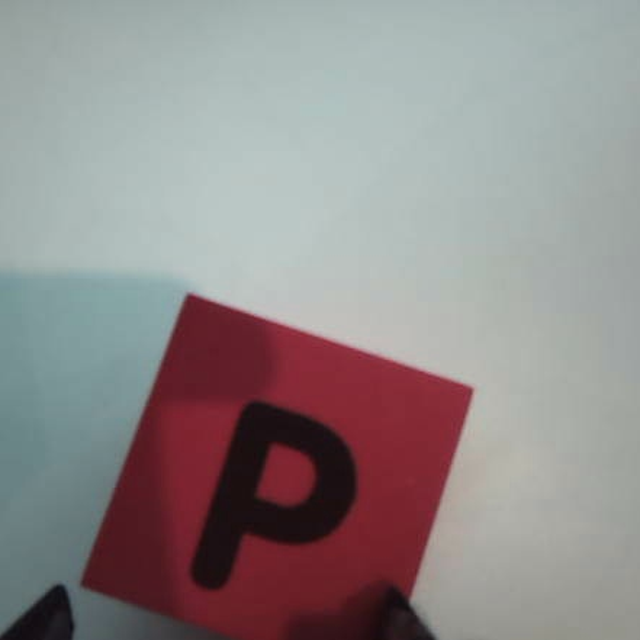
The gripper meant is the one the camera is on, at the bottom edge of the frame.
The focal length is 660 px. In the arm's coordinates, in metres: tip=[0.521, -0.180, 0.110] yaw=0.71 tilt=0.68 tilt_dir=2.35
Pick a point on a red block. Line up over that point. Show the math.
Red block: at (301, 598)
Where the gripper would land: (225, 612)
Offset right in the picture ~ 0.011 m
Offset up in the picture ~ 0.002 m
Picture right, in the arm's axes = (cos(yaw), sin(yaw)) = (cos(0.71), sin(0.71)) = (0.758, 0.652)
Picture up, in the arm's axes = (-sin(yaw), cos(yaw)) = (-0.652, 0.758)
Move = offset right * picture right + offset up * picture up = 0.011 * (0.758, 0.652) + 0.002 * (-0.652, 0.758) = (0.007, 0.009) m
Target = tip + move = (0.521, -0.180) + (0.007, 0.009) = (0.528, -0.171) m
Distance to move = sqrt(0.007**2 + 0.009**2) = 0.011 m
Lined up already (within 0.02 m)? 0.011 < 0.02, so yes
